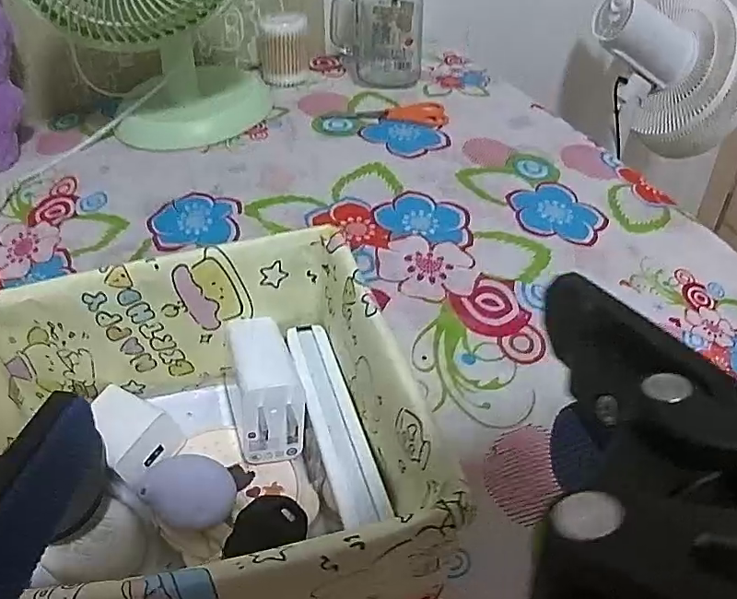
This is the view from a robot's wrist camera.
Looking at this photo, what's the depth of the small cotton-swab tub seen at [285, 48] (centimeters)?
The small cotton-swab tub seen at [285, 48] sits about 58.5 cm away.

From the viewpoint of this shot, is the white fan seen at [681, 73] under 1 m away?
Yes.

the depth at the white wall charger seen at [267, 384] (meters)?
Looks like 0.238 m.

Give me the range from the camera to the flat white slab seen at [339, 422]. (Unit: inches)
Close to 9.5 in.

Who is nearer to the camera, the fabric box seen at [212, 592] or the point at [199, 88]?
Going with the fabric box seen at [212, 592].

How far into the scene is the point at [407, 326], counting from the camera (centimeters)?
Its depth is about 35.2 cm.

